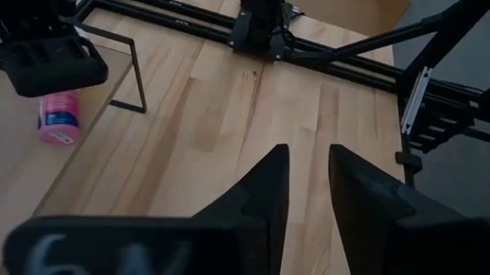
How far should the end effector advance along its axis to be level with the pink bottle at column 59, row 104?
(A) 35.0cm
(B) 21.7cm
(B) 21.7cm
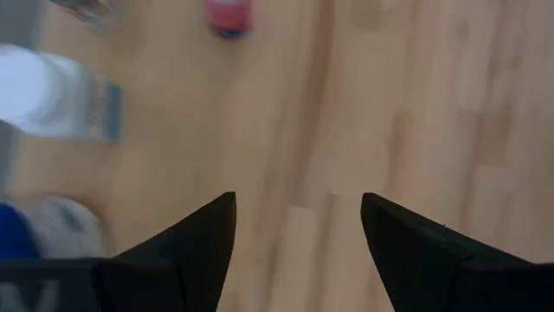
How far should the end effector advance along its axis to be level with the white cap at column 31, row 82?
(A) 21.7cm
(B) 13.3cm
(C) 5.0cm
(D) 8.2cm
(C) 5.0cm
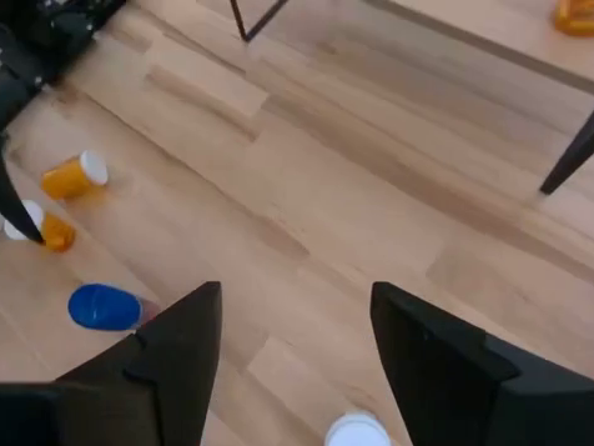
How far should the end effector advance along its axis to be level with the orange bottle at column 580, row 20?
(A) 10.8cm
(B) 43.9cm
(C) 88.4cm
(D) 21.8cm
(D) 21.8cm
